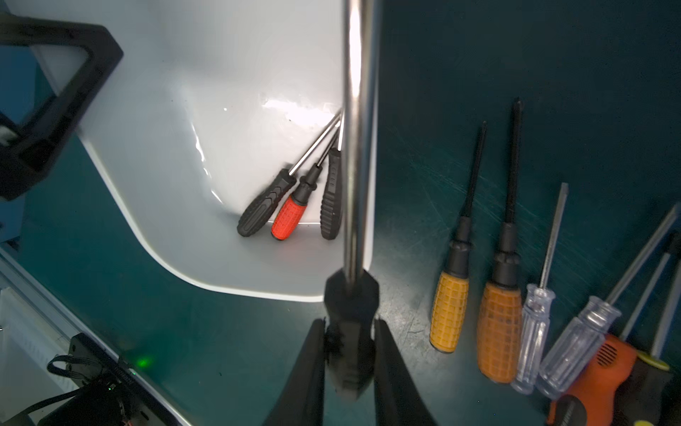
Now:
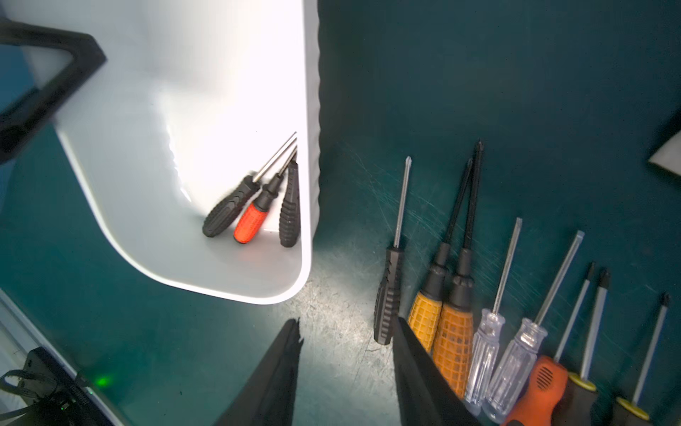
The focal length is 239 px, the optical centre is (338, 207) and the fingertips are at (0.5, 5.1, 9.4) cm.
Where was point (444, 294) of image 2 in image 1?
[485, 273]
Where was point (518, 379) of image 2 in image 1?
[581, 358]
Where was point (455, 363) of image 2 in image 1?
[505, 344]
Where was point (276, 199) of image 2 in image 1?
[315, 191]
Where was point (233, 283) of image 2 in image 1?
[271, 281]
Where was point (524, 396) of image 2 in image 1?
[583, 373]
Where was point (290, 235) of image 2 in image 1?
[333, 227]
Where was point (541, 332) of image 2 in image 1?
[615, 311]
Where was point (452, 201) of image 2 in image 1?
[503, 172]
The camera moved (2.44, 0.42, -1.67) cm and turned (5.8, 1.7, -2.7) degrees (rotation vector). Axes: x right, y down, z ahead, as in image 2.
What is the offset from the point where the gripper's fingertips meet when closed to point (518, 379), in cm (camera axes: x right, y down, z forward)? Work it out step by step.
In image 1: (581, 358)
Lens distortion: small
Corrected for the turn = (581, 358) rotated by (-5.8, -1.7, 2.7) degrees = (576, 401)
Shift in x = 576 − 518 = 58 px
Pixels from centre = 576 − 338 = 238 px
Depth = (focal length × move right − pixels from centre × move ahead) / shift = (239 × 2.44 − 238 × (-1.67)) / 58 = (583.16 − (-397.46)) / 58 = 980.62 / 58 = 16.9 cm
Right of the camera ≈ 12.8 cm
Down from the camera ≈ 11.4 cm
From the fingertips = (right, down, depth) − fingertips = (12.8, 11.4, 16.9) − (0.5, 5.1, 9.4) = (12.3, 6.3, 7.5) cm
Between the fingers? no
